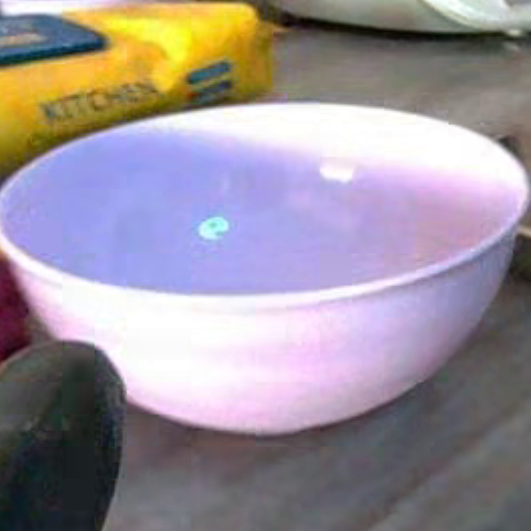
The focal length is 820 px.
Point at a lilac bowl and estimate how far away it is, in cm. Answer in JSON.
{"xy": [262, 250], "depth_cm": 26.2}
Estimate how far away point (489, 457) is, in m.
0.213
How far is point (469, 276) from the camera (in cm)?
17.8
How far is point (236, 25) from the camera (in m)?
0.428
